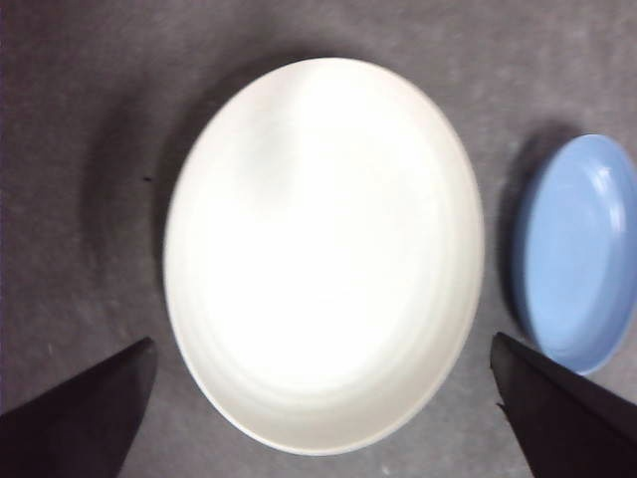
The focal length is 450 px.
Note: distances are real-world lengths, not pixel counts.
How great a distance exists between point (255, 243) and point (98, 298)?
0.249 feet

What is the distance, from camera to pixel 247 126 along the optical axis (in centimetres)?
21.8

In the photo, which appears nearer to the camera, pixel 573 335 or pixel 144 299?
pixel 144 299

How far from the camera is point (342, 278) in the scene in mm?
265

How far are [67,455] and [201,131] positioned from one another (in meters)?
0.160

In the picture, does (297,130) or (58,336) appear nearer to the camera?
(58,336)

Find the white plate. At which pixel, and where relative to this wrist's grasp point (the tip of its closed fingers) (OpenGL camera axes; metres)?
(323,250), offset (-0.002, 0.023, -0.134)

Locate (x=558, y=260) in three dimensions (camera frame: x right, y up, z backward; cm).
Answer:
(19.7, -1.8, -38.5)

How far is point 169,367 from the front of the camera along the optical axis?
0.700 ft

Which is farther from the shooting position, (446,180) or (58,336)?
(446,180)

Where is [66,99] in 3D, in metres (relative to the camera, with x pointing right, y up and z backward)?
(-0.106, 0.057, -0.185)

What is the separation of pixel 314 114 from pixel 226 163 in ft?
0.194

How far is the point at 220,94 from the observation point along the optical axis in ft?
0.725

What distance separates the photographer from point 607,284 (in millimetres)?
429

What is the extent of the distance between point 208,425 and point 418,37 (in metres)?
0.261

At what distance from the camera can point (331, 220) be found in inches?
10.20

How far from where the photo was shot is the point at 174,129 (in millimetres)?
209

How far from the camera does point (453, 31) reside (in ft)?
1.018
